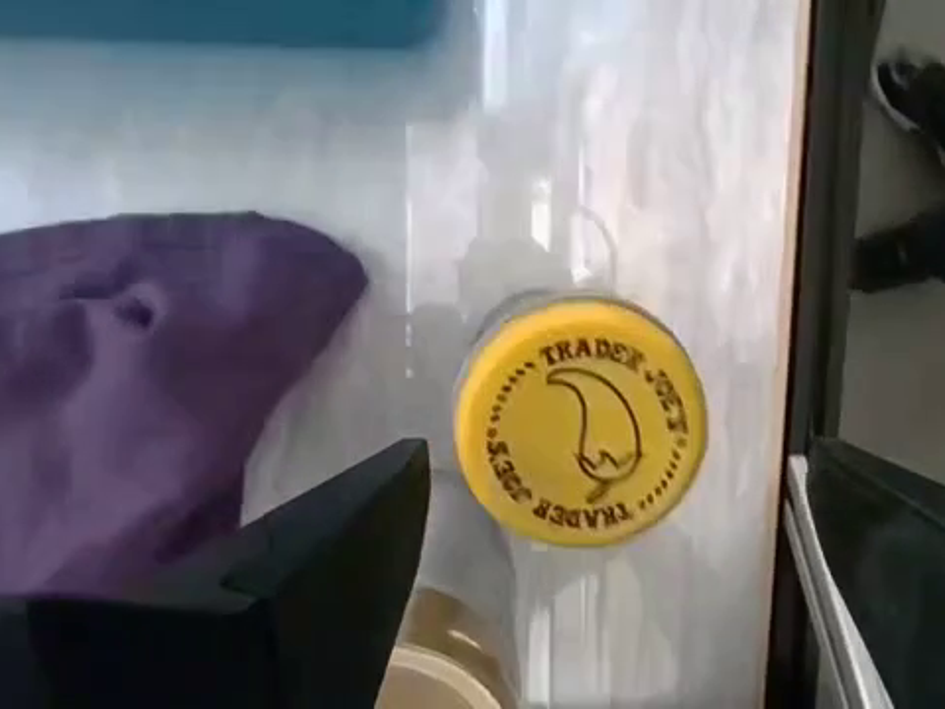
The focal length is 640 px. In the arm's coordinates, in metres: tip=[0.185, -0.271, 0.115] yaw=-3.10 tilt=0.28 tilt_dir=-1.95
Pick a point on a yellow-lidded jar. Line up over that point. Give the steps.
Yellow-lidded jar: at (577, 406)
Spot straight below the gripper: (615, 457)
Error right in the image ~ -0.007 m
Error up in the image ~ 0.009 m
Image right, in the arm's axes = (cos(yaw), sin(yaw)) = (cos(-3.10), sin(-3.10)) = (-0.999, -0.042)
Image up, in the arm's axes = (-sin(yaw), cos(yaw)) = (0.042, -0.999)
Move = error right * image right + error up * image up = -0.007 * (-0.999, -0.042) + 0.009 * (0.042, -0.999) = (0.007, -0.009) m
Goal = tip + move = (0.185, -0.271) + (0.007, -0.009) = (0.192, -0.280) m
Length of the move = sqrt(0.007**2 + (-0.009)**2) = 0.011 m
Lined up to begin with (within 0.02 m)? 0.011 < 0.02, so yes
